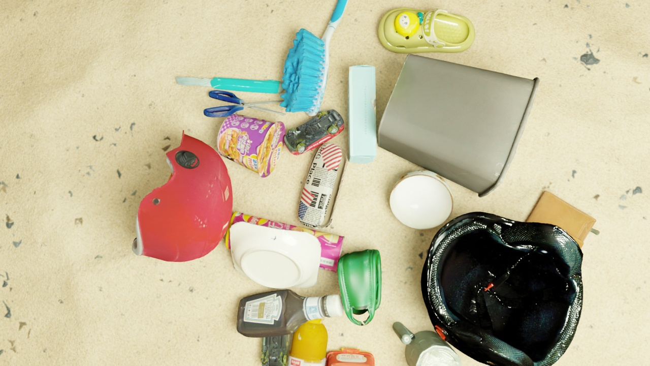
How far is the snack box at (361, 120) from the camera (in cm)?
88.5
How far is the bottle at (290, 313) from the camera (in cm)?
83.0
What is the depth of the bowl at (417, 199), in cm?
86.3
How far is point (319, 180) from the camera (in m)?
0.834
